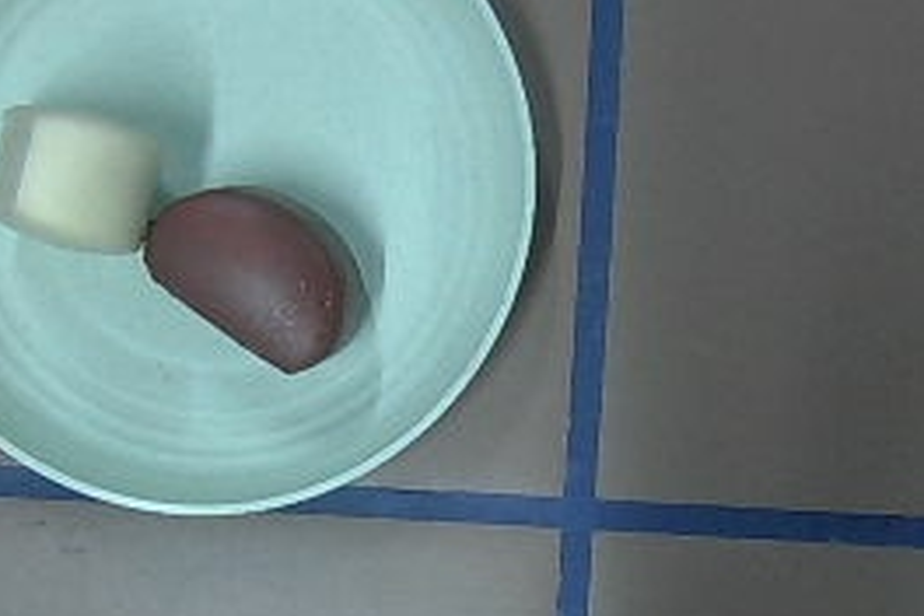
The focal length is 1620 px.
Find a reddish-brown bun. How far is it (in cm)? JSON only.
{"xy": [253, 271], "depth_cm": 46.4}
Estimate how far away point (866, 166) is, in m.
0.503
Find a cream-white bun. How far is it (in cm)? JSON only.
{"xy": [75, 173], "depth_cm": 44.6}
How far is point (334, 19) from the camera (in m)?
0.496
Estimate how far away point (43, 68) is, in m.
0.497
